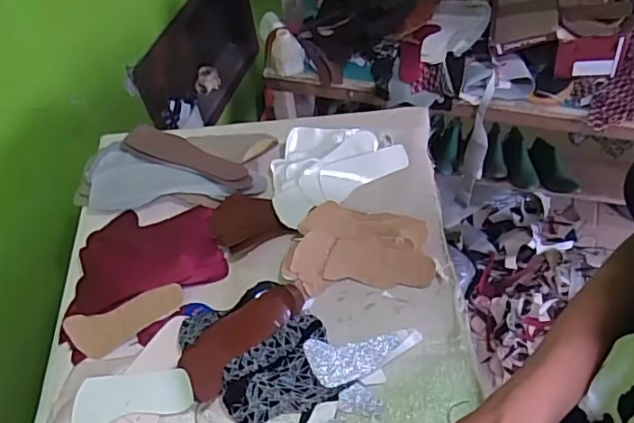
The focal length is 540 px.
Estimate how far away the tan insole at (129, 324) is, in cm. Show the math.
Endpoints: (65, 335), (183, 297)
Actual span ~ 18.3 cm
Span in the image = sqrt((183 - 65)**2 + (335 - 297)**2) = 124 px
Distance = focal length * actual span / span in the image = 540 * 18.3 / 124 = 79.7 cm
